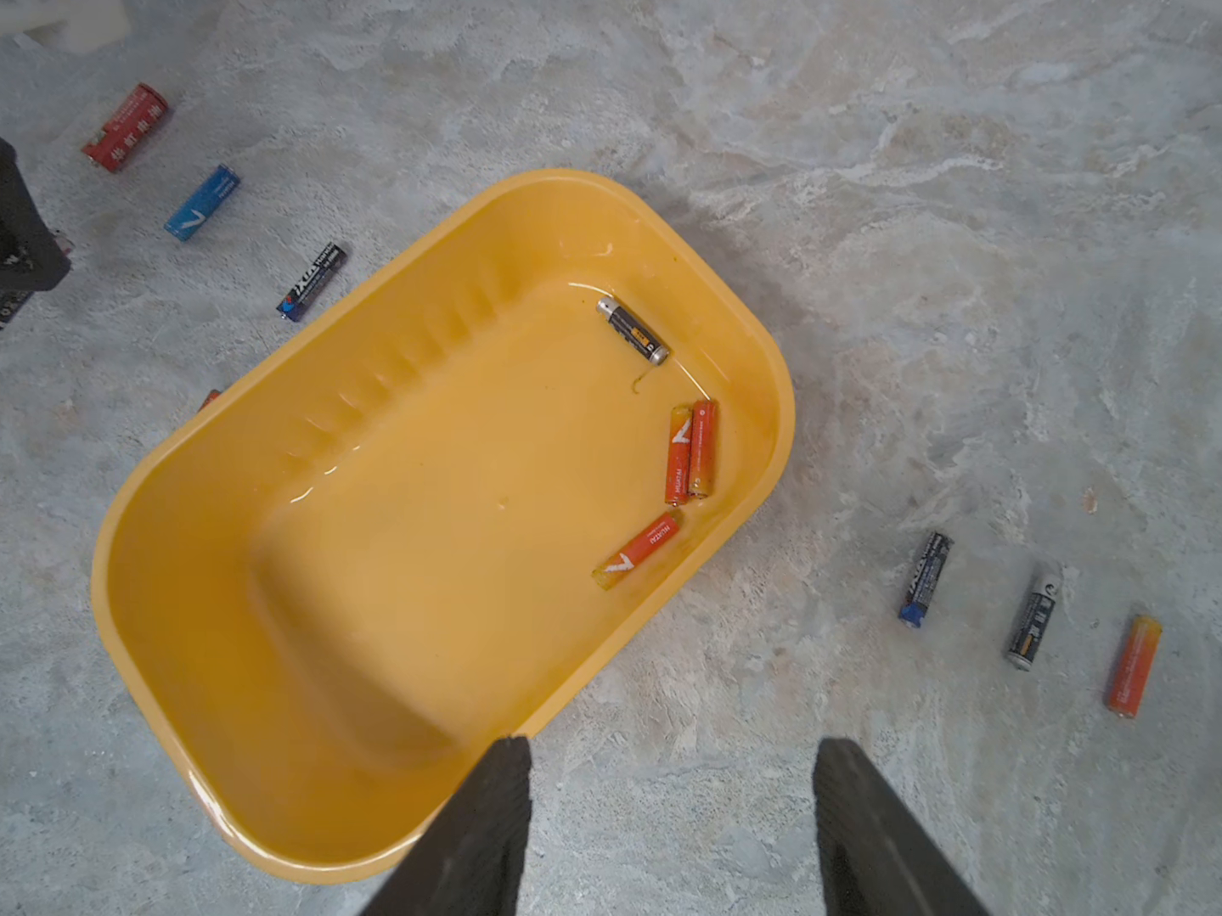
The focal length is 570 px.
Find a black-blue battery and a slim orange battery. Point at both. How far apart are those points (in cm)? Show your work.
Black-blue battery: at (330, 260), depth ≈ 30.1 cm
Slim orange battery: at (704, 433), depth ≈ 27.8 cm
Gap in the image plane ≈ 21.3 cm
Depth gap = 30.1 - 27.8 = 2.3 cm
Total distance = sqrt(gap in the image plane^2 + depth gap^2) = sqrt(21.3^2 + 2.3^2) = 21.4 cm
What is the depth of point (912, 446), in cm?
29.0
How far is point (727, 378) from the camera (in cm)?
27.5
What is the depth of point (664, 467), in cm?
28.2
